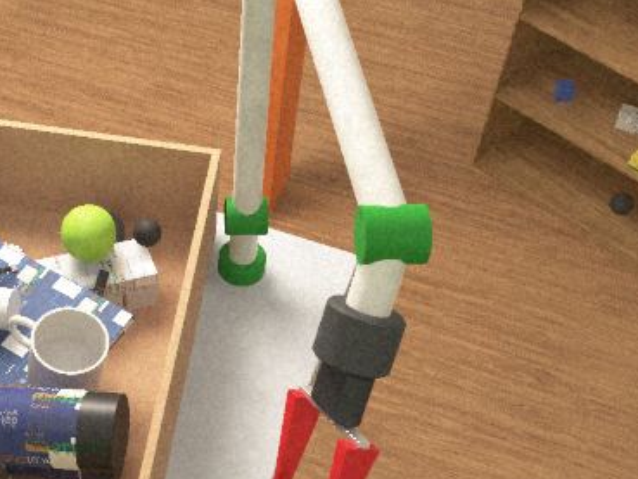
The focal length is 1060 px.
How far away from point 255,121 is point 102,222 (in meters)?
0.245

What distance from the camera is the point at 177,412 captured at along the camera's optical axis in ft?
4.456

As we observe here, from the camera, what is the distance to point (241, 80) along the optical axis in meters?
1.327

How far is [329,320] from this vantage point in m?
0.932

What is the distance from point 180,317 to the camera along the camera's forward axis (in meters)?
1.273

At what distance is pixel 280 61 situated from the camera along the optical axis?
2491 millimetres

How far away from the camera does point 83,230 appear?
1385 millimetres

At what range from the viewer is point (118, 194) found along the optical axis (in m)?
1.544

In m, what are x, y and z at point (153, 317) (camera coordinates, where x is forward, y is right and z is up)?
(1.476, -0.233, -0.109)

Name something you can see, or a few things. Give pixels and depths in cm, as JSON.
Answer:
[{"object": "bottle", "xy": [2, 424], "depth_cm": 111.9}]

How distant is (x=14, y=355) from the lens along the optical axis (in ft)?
4.228

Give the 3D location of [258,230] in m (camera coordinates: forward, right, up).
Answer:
(1.458, -0.083, 0.012)
